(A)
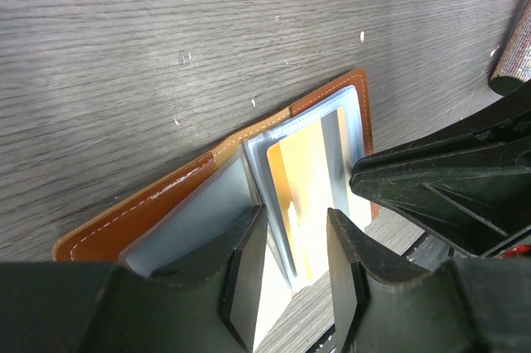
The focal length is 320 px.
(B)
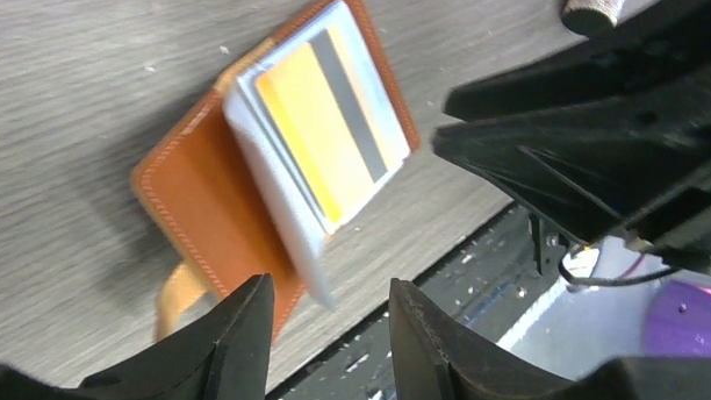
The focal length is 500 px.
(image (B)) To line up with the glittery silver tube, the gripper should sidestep right.
